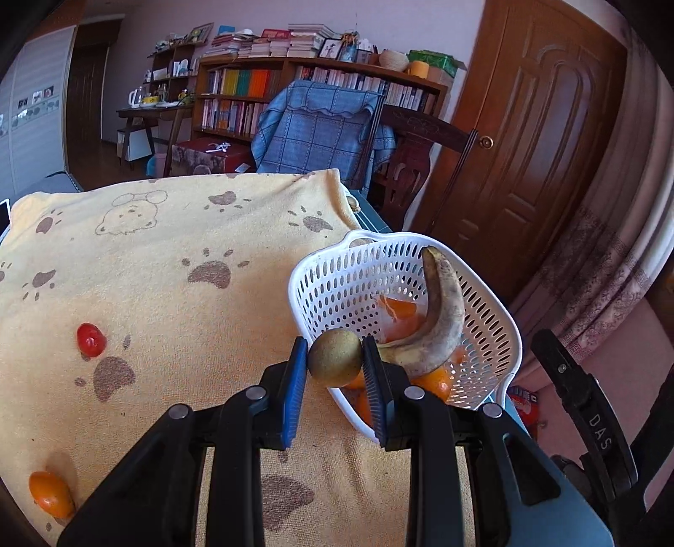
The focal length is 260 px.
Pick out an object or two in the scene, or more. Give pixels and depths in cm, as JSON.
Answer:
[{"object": "yellow towel", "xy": [177, 269], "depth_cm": 23.8}]

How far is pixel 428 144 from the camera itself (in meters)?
0.857

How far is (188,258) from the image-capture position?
254 mm

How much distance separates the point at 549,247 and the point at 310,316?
147.3 centimetres

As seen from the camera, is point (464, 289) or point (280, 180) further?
point (280, 180)

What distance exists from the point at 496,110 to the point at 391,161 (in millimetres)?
673

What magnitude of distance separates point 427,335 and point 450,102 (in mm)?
1328

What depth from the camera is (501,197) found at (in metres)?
1.110

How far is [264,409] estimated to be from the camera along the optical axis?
71 millimetres

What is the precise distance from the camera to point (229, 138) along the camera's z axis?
143.3 centimetres

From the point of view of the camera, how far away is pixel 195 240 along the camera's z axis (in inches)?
10.88

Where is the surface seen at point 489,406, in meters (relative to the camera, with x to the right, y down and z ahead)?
(0.048, 0.040, 0.063)

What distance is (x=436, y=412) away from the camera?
0.064 m

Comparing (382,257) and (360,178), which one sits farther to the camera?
(360,178)

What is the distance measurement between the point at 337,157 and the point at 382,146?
0.654 ft

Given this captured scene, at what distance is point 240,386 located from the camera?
0.179 metres

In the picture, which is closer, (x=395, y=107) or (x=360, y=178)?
(x=395, y=107)

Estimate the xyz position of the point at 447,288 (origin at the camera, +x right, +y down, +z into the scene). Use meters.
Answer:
(0.089, 0.008, 0.191)
